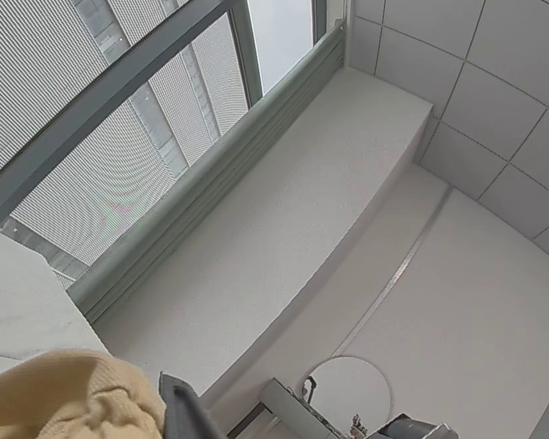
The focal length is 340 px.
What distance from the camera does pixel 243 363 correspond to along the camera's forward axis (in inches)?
83.43

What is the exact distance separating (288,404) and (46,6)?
96.90 inches

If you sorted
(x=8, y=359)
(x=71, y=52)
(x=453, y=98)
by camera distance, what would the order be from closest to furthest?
1. (x=8, y=359)
2. (x=71, y=52)
3. (x=453, y=98)

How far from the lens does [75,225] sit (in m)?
1.487

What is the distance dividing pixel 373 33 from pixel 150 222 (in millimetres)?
2090

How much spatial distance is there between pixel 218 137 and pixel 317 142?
0.759 m

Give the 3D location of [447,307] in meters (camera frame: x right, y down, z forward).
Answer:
(1.414, 0.686, 2.772)

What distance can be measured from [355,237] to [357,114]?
0.901 m

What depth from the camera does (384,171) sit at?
244.1 centimetres

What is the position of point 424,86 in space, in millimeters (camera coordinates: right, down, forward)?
(1172, -956, 2557)

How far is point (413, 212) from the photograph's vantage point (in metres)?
3.102

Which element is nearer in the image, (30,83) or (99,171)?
(30,83)

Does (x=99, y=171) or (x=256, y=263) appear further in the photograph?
(x=256, y=263)

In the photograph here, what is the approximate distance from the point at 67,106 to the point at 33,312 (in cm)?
86.4

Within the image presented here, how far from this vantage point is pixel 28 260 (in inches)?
44.03

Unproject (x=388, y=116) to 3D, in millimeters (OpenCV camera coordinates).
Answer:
(890, -747, 2631)

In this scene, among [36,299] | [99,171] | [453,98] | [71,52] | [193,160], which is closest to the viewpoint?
[36,299]

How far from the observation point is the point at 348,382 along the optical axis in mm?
2498

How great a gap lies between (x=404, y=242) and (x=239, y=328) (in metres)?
1.677

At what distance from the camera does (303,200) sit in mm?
2329

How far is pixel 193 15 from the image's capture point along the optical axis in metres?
1.404

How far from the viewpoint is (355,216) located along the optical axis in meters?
2.299

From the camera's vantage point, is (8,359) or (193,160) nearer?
(8,359)
